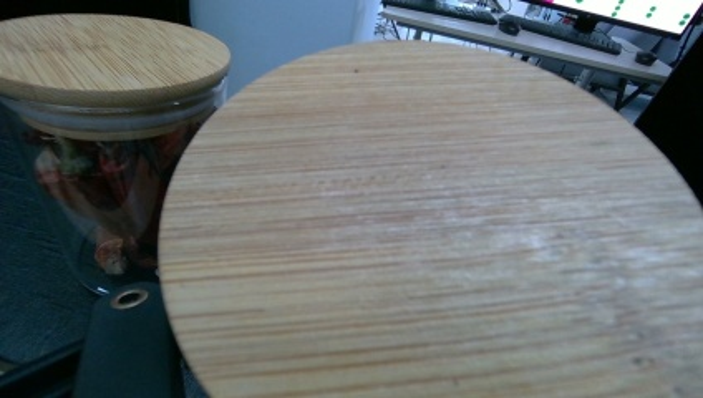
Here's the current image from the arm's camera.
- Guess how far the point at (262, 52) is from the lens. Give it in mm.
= 1659
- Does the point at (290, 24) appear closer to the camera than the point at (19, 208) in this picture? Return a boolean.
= False
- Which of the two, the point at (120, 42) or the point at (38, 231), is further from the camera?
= point at (38, 231)
